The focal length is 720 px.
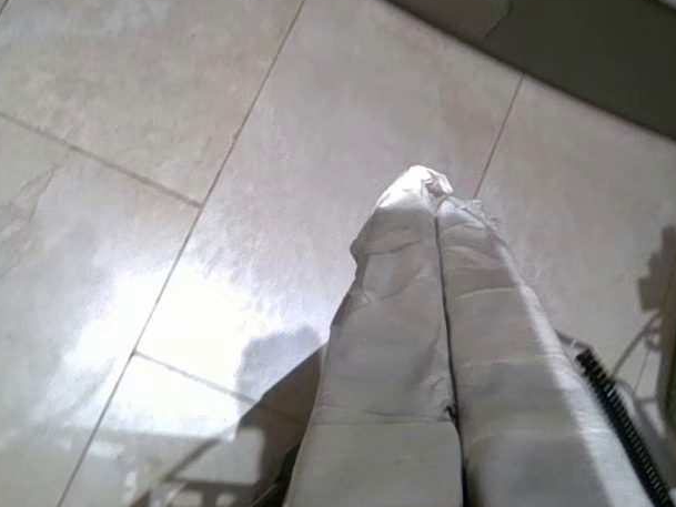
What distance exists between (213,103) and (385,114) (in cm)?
24.6

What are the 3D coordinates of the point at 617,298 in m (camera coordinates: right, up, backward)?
(0.426, -0.070, -1.080)

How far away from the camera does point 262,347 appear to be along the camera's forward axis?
983 mm

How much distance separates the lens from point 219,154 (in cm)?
100.8

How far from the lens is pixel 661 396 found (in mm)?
1062

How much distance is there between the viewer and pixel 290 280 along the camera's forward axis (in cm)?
100.1

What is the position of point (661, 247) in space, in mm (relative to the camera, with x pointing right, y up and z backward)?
(505, 8, -1105)

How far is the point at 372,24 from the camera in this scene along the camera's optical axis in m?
1.074

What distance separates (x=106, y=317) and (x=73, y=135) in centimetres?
24.6

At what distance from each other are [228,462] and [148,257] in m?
0.289

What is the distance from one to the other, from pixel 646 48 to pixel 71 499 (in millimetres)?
934

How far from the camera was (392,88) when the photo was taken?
1065 millimetres

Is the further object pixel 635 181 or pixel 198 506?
pixel 635 181

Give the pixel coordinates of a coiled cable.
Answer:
[633,429]

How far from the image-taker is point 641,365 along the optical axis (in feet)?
3.504

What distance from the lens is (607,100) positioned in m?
1.079
